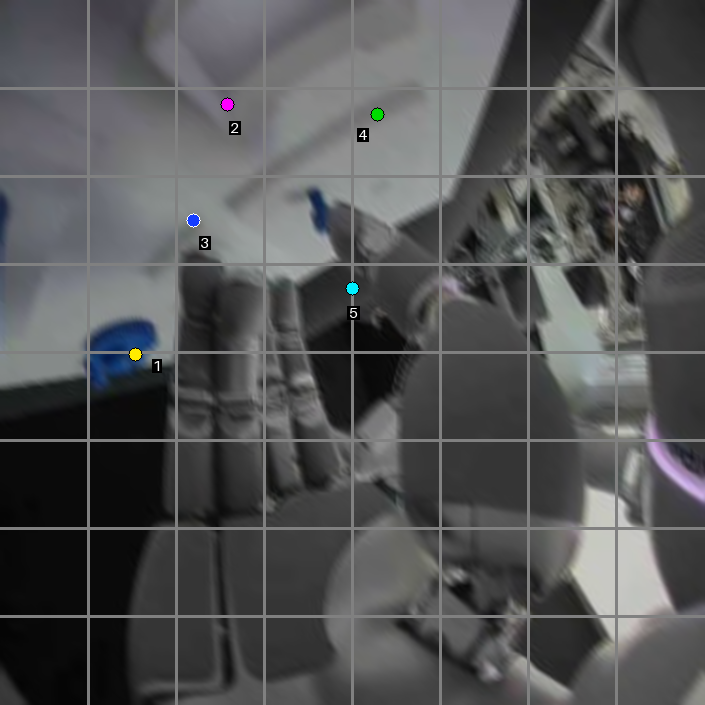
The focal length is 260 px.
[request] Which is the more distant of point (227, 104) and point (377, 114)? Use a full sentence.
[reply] Of point (227, 104) and point (377, 114), the one with the larger depth is point (377, 114).
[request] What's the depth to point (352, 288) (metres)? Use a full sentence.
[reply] Point (352, 288) has a depth from the camera of 0.437 m.
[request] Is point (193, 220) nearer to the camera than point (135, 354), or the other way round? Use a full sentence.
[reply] Of point (135, 354) and point (193, 220), nearest the camera position is point (193, 220).
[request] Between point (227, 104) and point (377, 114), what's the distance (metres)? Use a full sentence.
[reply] distance from point (227, 104) to point (377, 114) is roughly 0.069 m
